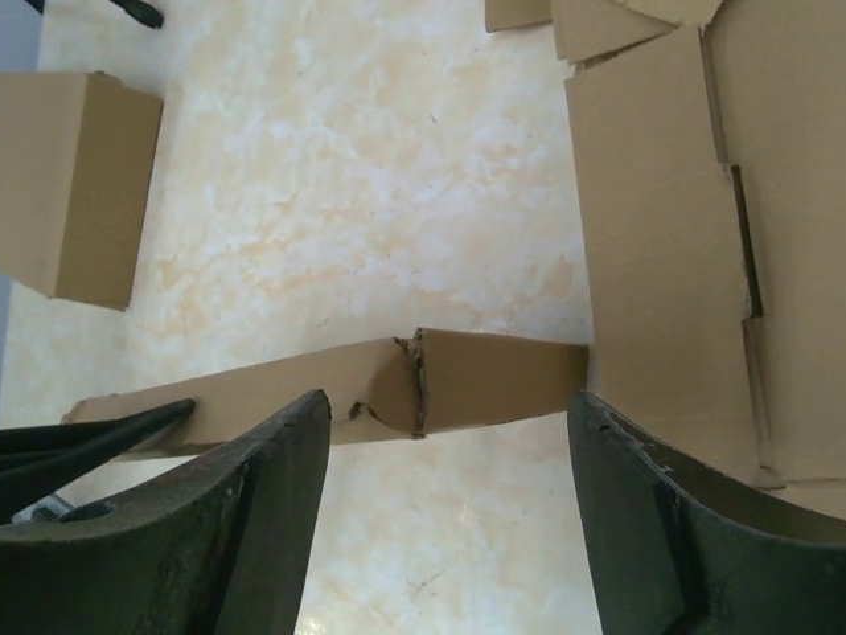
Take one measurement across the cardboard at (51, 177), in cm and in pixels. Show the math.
Real span ≈ 18.1 cm
Edges: (33, 289), (69, 73)
Apparent span = √((69 − 33)² + (289 − 73)²) = 219 px
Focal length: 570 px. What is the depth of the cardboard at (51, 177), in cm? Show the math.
Distance from the camera = focal length × real span / apparent span = 570 × 18.1 / 219 = 47.1 cm
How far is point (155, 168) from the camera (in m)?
0.50
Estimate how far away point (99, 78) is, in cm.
44.9
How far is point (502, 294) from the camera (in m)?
0.30
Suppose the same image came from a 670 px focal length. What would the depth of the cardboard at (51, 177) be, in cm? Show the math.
Distance from the camera = focal length × real span / apparent span = 670 × 18.1 / 219 = 55.4 cm
